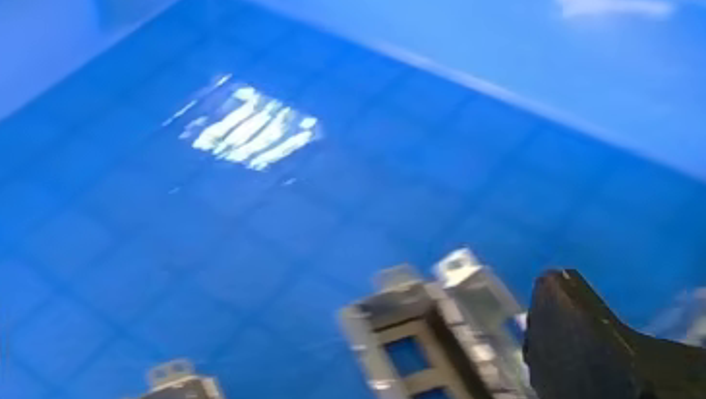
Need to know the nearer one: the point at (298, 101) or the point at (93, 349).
The point at (93, 349) is in front.
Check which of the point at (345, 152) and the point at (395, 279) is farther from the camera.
I think the point at (345, 152).
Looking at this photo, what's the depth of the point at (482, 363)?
I'd say 272 mm.
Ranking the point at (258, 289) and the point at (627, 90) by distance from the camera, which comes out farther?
The point at (627, 90) is the farther one.
